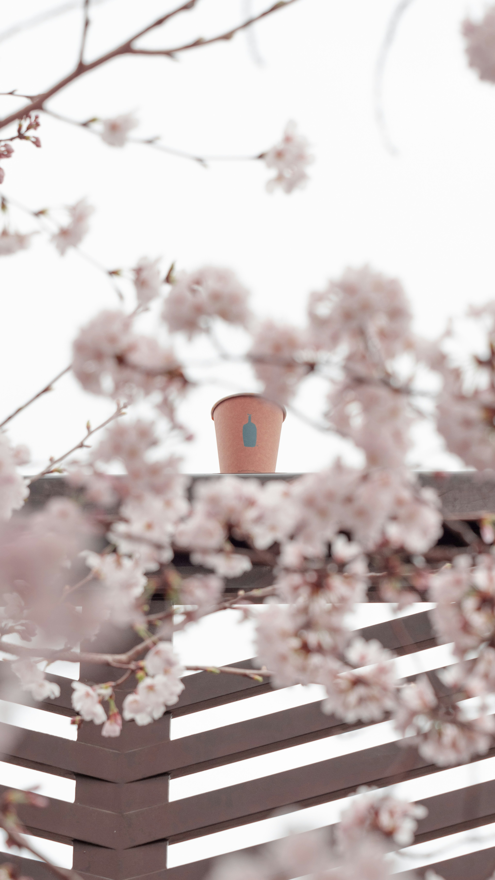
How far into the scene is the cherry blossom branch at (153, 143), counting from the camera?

Roughly 30.2 inches.

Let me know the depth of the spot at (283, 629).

29.9 inches, roughly.

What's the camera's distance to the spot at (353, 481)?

It's 25.5 inches away.

